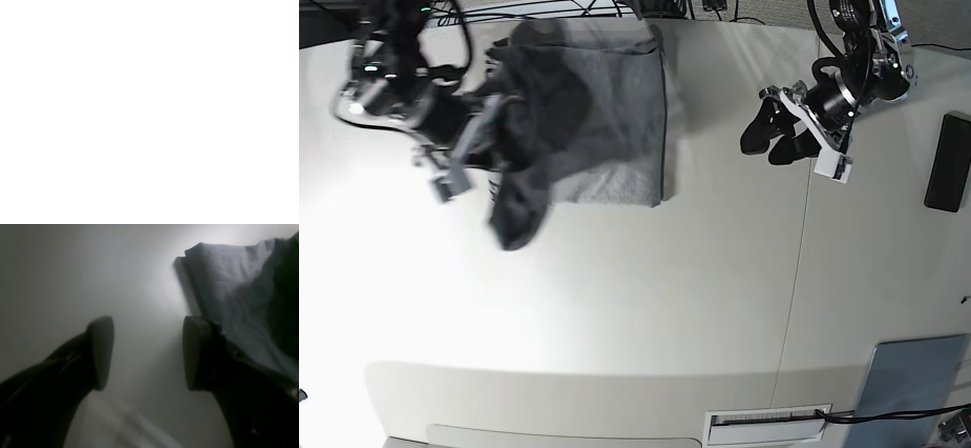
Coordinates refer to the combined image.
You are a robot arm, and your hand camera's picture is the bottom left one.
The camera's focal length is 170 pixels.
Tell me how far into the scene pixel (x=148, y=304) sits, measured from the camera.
Approx. 0.178 metres
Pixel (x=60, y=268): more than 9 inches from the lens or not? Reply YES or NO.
NO
